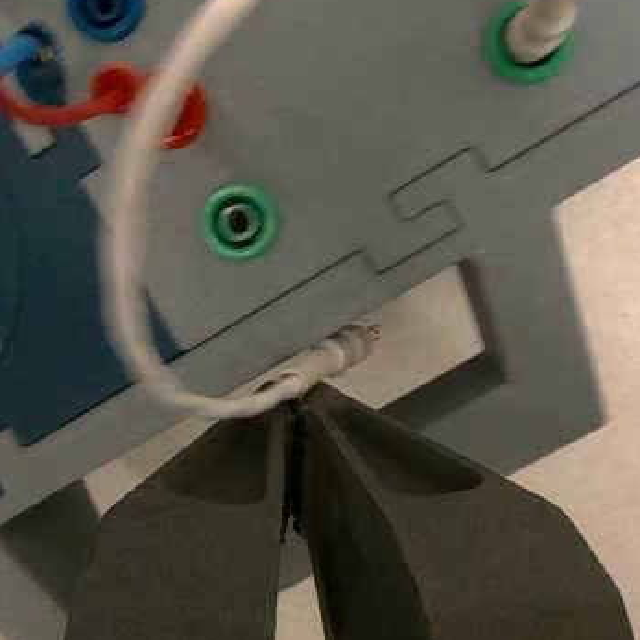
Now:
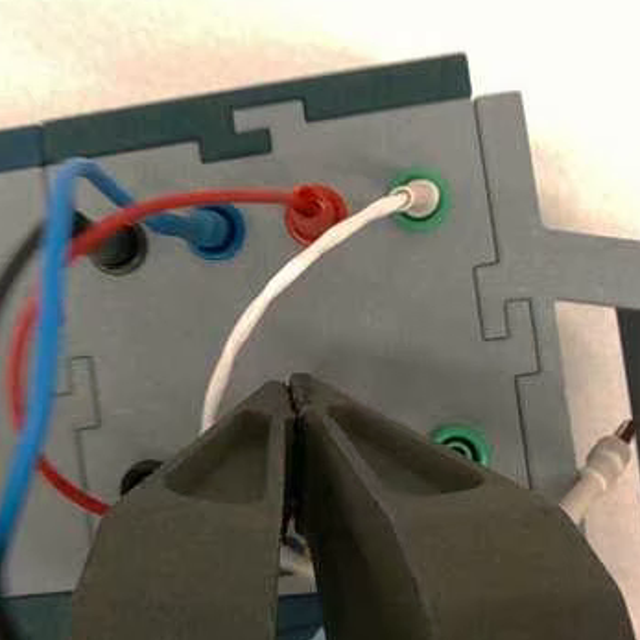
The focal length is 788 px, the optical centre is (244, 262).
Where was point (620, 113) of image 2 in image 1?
out of view
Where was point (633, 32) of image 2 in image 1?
out of view
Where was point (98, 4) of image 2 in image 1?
out of view
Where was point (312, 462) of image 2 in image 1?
on the gripper
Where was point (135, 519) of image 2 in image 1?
on the gripper
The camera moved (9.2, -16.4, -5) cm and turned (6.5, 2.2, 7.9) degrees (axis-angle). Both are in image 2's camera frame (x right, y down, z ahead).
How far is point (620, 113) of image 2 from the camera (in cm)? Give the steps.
Same point in image 1: out of view, so can't triangulate
Depth by eye: about 24.6 cm
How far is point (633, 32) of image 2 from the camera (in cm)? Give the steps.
Same point in image 1: out of view, so can't triangulate
Depth by eye: about 24.5 cm
